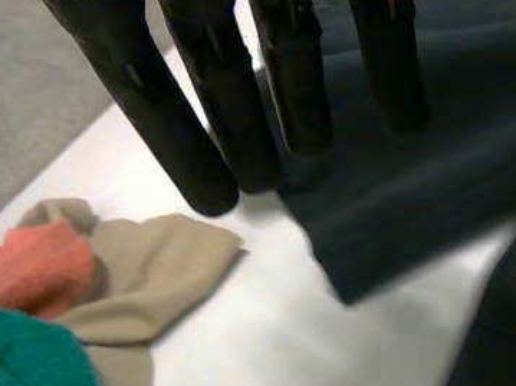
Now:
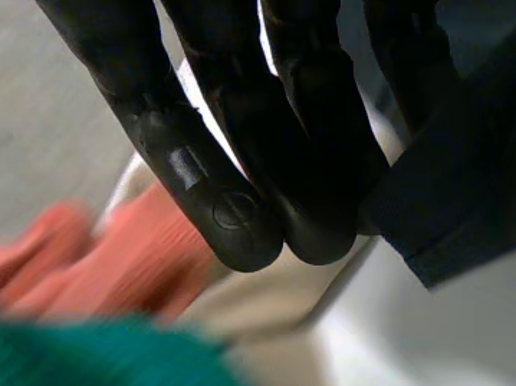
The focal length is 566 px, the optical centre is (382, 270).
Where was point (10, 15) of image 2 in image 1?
out of view
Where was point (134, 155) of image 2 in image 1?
[30, 183]
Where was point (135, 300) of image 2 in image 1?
[16, 304]
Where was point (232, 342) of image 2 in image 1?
[86, 347]
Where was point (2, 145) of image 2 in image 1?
out of view
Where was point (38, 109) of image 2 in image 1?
out of view
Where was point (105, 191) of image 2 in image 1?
out of view
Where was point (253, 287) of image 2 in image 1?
[113, 311]
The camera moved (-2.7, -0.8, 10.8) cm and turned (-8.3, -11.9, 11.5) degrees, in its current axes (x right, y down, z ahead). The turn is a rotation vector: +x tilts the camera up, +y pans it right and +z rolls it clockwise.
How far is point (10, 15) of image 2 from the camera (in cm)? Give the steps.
Same point in image 1: out of view, so can't triangulate
Depth ≈ 47.1 cm
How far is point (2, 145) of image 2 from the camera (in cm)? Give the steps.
Same point in image 1: out of view, so can't triangulate
Depth ≈ 49.0 cm
